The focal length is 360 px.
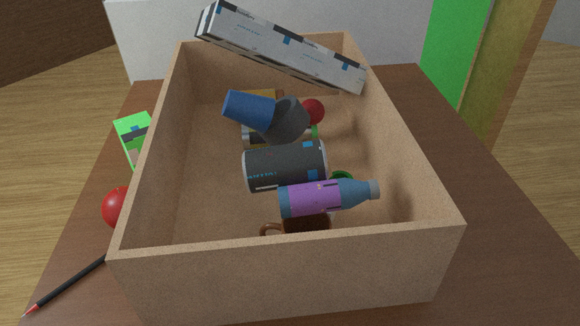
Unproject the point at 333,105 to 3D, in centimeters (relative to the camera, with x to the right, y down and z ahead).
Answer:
(11.1, -14.8, 92.6)

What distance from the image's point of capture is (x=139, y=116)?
693 mm

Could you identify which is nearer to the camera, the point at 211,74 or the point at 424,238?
the point at 424,238

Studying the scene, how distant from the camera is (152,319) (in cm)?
47.3

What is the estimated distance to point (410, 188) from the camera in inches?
21.13

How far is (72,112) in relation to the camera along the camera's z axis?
93.66 inches

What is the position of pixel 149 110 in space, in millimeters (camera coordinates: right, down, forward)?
(-358, -133, 928)

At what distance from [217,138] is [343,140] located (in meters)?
0.284

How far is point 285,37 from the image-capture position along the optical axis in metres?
0.632

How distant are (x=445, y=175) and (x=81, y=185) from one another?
69.58 inches

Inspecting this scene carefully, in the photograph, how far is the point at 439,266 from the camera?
0.464m

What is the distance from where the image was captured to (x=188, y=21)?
962mm

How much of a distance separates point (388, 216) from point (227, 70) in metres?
0.519

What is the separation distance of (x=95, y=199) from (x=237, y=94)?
34.4 cm

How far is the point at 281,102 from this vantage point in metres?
0.723

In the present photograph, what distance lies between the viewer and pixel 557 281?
1.777 ft

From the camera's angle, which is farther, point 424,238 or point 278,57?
point 278,57

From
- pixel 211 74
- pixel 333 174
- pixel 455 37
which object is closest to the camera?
pixel 333 174

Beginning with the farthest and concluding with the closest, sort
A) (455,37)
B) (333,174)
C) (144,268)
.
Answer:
(455,37), (333,174), (144,268)

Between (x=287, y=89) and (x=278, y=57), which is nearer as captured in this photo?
(x=278, y=57)

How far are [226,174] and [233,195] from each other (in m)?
0.062

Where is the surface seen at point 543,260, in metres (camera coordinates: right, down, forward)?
(0.398, 0.153, 0.570)

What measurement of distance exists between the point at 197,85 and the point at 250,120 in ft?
1.120
